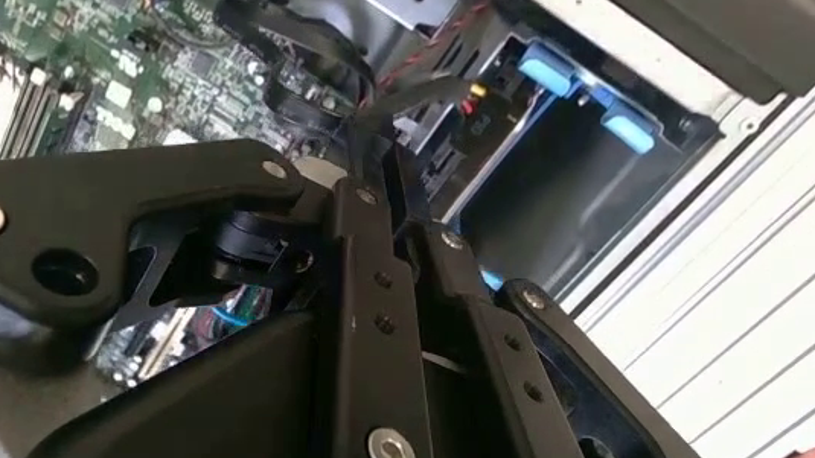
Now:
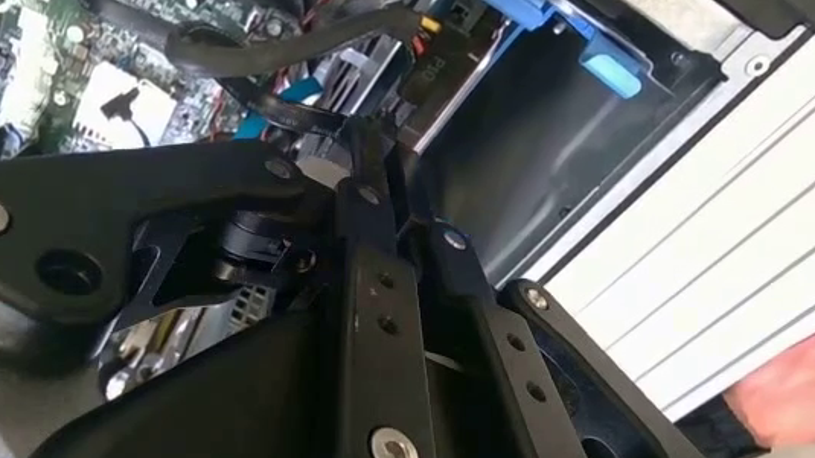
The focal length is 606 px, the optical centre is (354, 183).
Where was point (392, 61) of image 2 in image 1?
[441, 125]
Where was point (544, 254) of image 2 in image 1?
[572, 292]
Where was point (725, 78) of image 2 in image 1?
[723, 136]
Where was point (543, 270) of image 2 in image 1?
[573, 306]
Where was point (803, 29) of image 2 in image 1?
[784, 96]
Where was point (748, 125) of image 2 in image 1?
[762, 203]
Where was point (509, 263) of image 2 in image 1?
hidden
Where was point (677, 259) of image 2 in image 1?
[702, 333]
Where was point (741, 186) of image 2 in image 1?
[759, 262]
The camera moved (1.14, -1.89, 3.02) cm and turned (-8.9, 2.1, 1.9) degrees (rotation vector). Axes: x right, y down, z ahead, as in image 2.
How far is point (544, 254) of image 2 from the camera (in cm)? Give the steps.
Same point in image 1: (572, 292)
Lens distortion: small
Without the rotation = (572, 292) rotated by (8.9, -2.1, -1.9) degrees = (546, 189)
Shift in y = 189 - 254 = -65 px
Pixels from centre = 189 - 183 = 6 px
Depth = (focal length * move down - pixels from centre * move ahead) / shift = (606 * (-1.89) - 6 * 3.02) / (-65) = (-1145.34 - 18.12) / (-65) = -1163.46 / (-65) = 17.9 cm
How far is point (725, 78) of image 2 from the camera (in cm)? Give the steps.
Same point in image 1: (723, 136)
Lens distortion: small
Without the rotation = (723, 136) rotated by (8.9, -2.1, -1.9) degrees = (699, 29)
Shift in y = 29 - 78 = -49 px
Pixels from centre = 29 - 183 = -154 px
Depth = (focal length * move down - pixels from centre * move ahead) / shift = (606 * (-1.89) - (-154) * 3.02) / (-49) = (-1145.34 - (-465.08)) / (-49) = -680.26 / (-49) = 13.9 cm
